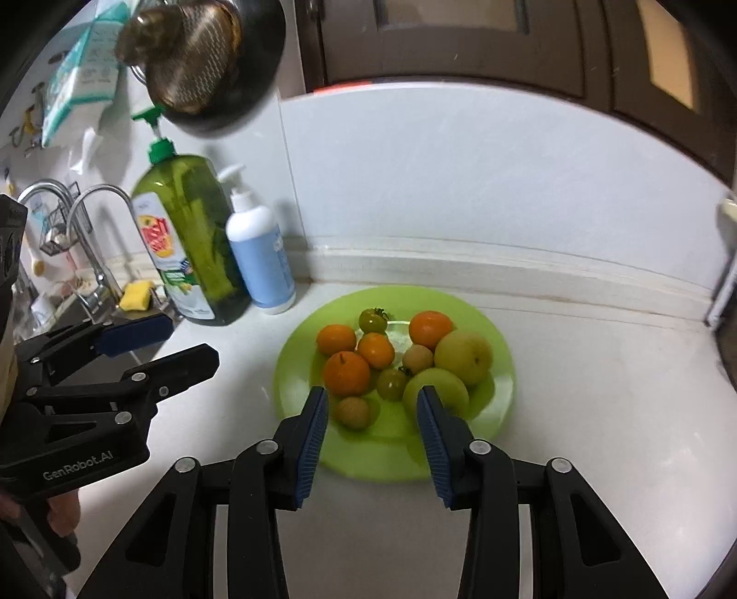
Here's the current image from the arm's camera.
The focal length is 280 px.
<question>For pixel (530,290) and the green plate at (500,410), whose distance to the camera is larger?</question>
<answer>pixel (530,290)</answer>
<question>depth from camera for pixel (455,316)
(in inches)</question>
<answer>11.7 inches</answer>
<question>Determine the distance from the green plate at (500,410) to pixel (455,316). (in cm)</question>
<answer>12.0 centimeters</answer>
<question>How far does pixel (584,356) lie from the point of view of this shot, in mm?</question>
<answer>251 millimeters</answer>
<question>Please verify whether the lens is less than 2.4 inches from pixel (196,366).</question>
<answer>no</answer>
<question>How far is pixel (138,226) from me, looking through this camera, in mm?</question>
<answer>245 millimeters</answer>
